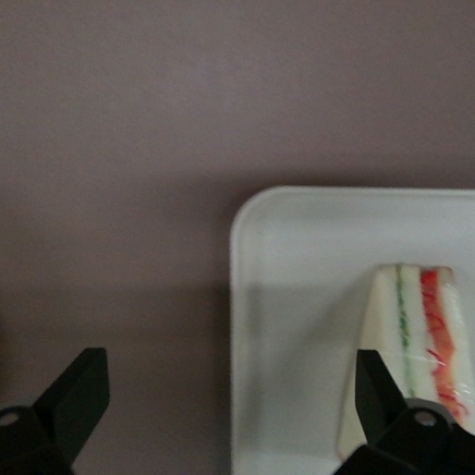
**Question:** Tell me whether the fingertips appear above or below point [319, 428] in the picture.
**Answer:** Above.

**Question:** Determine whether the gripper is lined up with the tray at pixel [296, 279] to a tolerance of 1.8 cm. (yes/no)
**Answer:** No.

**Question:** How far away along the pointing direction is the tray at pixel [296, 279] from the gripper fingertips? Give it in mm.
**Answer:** 115 mm.

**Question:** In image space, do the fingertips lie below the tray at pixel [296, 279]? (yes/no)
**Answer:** Yes.

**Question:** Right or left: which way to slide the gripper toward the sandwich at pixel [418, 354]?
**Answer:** Right.

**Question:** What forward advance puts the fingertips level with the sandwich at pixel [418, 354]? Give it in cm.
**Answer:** 7.6 cm.

